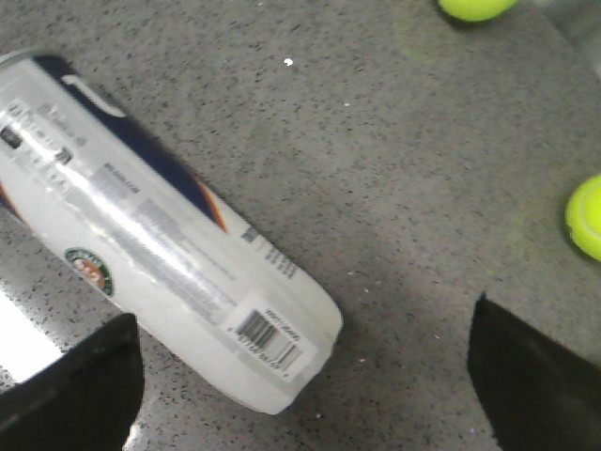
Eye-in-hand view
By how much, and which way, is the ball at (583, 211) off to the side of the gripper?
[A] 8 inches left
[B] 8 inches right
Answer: [B] 8 inches right
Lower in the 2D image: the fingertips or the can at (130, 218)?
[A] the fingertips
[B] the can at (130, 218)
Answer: [A] the fingertips
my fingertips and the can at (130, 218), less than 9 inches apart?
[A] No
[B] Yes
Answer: [B] Yes
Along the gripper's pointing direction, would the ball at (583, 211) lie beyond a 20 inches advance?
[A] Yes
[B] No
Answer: [B] No
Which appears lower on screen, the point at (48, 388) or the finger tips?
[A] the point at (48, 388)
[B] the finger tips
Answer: [A] the point at (48, 388)
